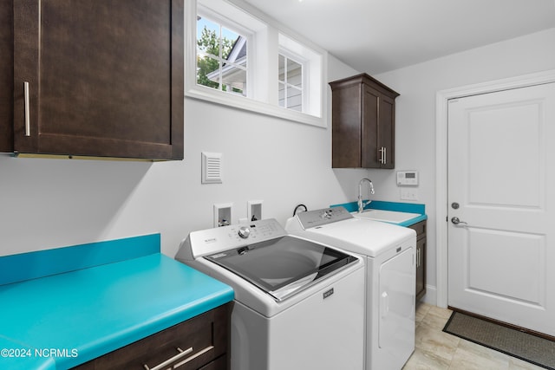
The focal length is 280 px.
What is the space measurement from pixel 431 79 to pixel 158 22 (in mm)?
2648

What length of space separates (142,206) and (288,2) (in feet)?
5.14

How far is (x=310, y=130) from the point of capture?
2.40m

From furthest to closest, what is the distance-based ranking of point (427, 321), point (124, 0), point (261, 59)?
point (427, 321), point (261, 59), point (124, 0)

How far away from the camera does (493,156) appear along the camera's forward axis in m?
2.43

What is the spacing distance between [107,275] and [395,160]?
2.81 m

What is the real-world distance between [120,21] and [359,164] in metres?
2.00

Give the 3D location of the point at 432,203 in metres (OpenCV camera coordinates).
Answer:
(1.54, 0.18, 2.76)

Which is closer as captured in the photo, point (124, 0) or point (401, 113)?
point (124, 0)

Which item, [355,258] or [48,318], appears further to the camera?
[355,258]

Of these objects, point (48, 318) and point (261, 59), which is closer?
point (48, 318)

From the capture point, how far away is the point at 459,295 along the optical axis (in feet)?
8.68

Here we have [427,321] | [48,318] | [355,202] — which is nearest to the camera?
[48,318]

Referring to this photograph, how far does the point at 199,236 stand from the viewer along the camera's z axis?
1.37 m

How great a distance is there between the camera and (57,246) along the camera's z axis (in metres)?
1.16

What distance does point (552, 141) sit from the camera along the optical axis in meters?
2.18

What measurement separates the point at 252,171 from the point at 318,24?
1235 millimetres

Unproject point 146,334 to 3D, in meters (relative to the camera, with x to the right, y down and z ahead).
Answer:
(-0.37, 0.42, 0.78)

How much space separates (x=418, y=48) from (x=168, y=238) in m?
2.59

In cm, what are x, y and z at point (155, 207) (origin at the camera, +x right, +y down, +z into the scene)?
(-64, 12, 145)

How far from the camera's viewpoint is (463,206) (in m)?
2.61

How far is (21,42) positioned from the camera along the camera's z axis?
801 millimetres

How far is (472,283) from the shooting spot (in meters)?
2.58
